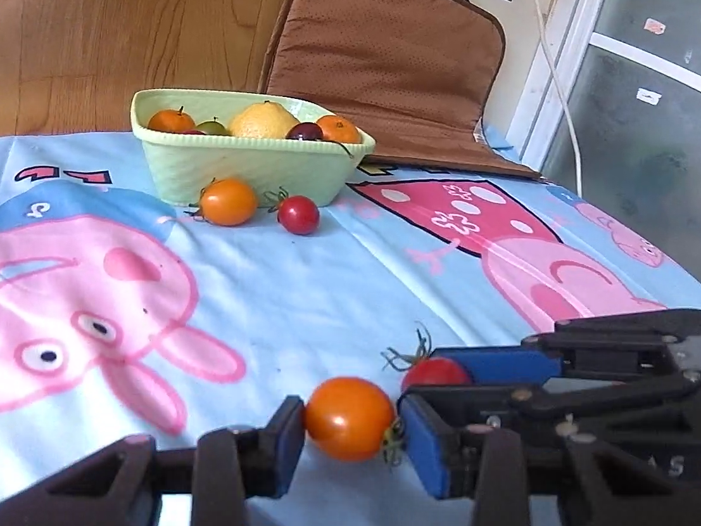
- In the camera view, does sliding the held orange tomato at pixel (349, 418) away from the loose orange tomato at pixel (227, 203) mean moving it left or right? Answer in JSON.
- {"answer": "right"}
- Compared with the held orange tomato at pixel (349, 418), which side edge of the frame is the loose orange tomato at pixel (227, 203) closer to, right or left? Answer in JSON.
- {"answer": "left"}
